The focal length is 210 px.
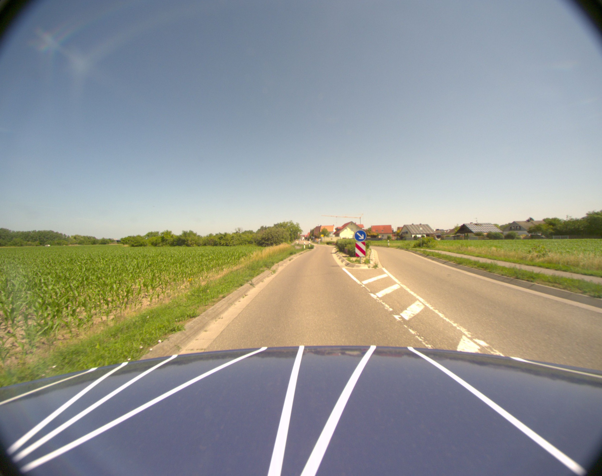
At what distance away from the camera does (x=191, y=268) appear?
13438 millimetres

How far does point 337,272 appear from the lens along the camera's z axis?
10.0 meters

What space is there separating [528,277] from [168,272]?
16.9m

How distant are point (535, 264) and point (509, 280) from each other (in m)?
6.35

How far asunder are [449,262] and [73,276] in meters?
20.5

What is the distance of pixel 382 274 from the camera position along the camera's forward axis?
920 cm

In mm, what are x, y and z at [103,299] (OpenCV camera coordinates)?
(-6160, 1836, 6551)

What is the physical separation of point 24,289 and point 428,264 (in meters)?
19.2

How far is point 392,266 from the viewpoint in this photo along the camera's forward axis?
12.0m

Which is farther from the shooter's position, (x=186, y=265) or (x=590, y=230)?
(x=590, y=230)

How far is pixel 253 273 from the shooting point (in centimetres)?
991

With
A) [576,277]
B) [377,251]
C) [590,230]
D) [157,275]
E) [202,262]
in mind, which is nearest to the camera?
[576,277]

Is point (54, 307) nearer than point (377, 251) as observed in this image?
Yes

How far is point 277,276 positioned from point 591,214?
118792 millimetres

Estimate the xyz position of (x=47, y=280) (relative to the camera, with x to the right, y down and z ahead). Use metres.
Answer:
(-12.12, 1.90, 10.06)

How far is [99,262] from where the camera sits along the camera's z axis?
65.2 feet

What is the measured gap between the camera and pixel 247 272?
10040 mm

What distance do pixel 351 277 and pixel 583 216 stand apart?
119003 millimetres

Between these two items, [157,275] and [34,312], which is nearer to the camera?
[34,312]

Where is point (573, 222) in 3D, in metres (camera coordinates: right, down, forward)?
(94.04, -6.10, 73.32)

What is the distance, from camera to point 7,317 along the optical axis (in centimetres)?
506

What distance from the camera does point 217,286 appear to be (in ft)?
24.0

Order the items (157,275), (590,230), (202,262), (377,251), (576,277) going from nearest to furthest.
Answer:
(576,277) → (157,275) → (202,262) → (377,251) → (590,230)
